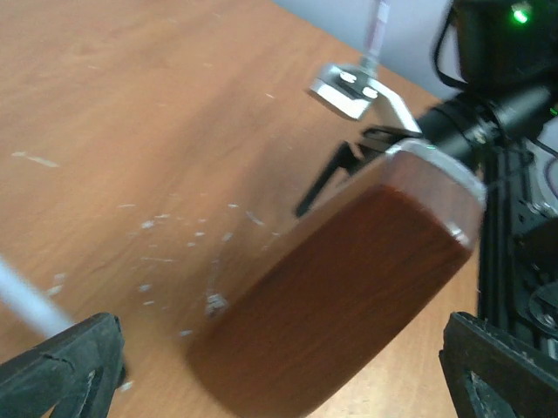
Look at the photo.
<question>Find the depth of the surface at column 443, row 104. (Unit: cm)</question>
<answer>25.0 centimeters</answer>
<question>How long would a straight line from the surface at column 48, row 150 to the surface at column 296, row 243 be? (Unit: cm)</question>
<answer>27.4 centimeters</answer>
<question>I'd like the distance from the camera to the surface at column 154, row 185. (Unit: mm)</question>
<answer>311 millimeters</answer>
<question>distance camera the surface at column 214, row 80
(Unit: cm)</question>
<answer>42.2 centimeters</answer>
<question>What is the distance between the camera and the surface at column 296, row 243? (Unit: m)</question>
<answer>0.131 meters</answer>
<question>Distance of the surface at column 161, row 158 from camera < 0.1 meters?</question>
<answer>no</answer>
